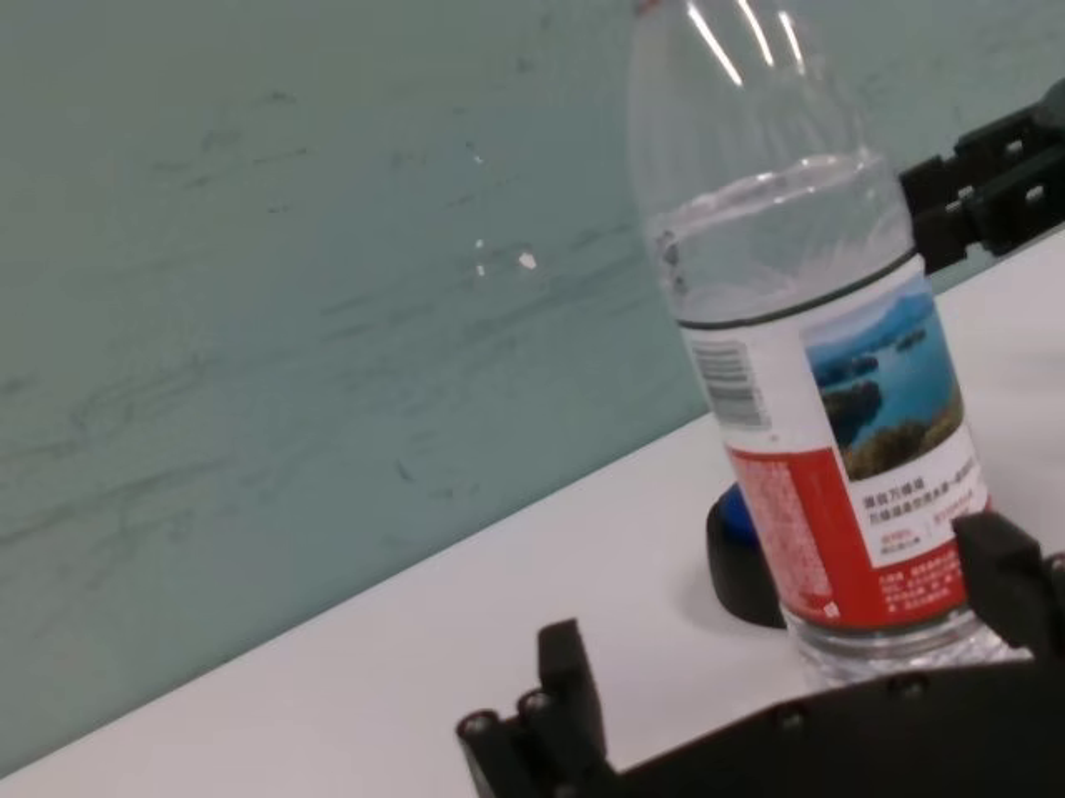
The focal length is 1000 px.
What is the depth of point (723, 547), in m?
0.35
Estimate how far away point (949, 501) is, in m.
0.25
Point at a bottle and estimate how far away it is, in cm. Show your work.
Position in the image: (777, 236)
Edge pixels: (695, 367), (933, 296)
Apparent size = √((933 − 695)² + (367 − 296)²) = 248 px
Actual size ≈ 5.9 cm
Depth = focal length × actual size ÷ apparent size = 1000 × 5.9 ÷ 248 = 23.8 cm
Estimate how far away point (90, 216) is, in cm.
44.9
